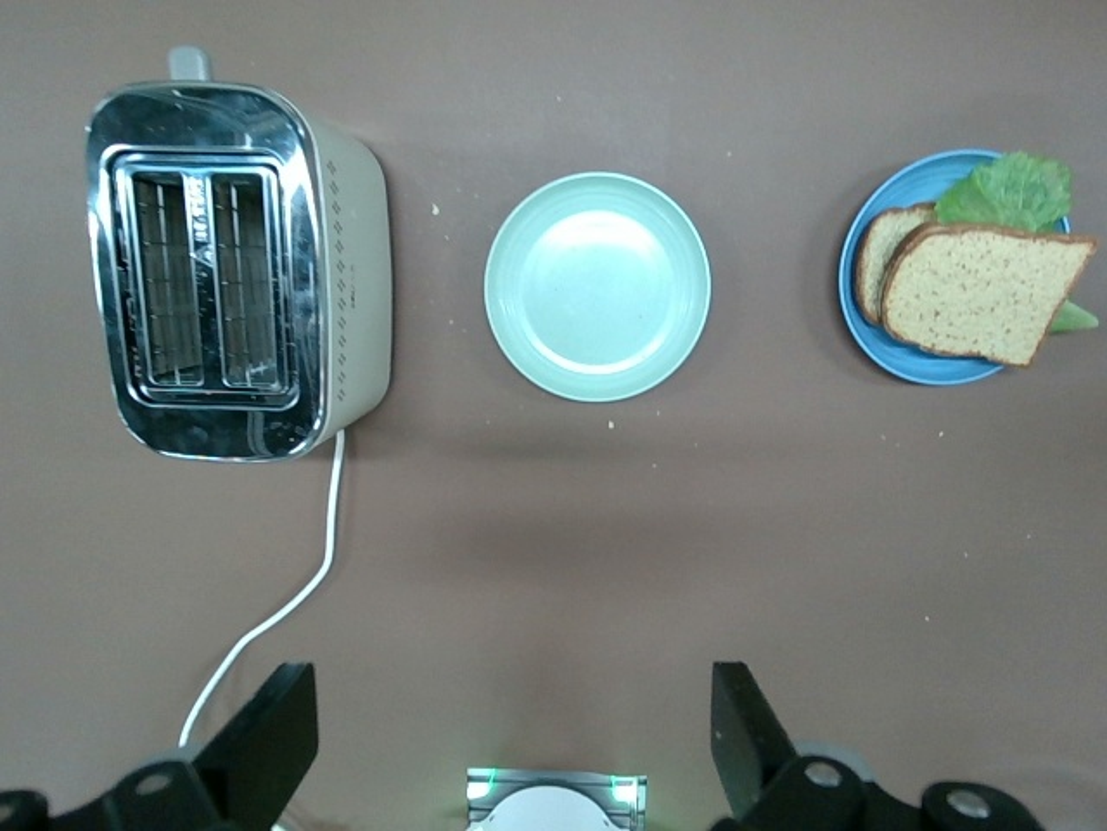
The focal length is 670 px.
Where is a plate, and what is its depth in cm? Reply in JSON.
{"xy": [597, 276], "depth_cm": 60.4}
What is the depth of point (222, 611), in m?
0.699
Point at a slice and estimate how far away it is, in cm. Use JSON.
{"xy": [971, 289], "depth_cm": 55.3}
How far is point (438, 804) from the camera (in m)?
0.745
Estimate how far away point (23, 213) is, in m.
0.617
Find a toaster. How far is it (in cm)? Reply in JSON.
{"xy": [239, 215], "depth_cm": 46.2}
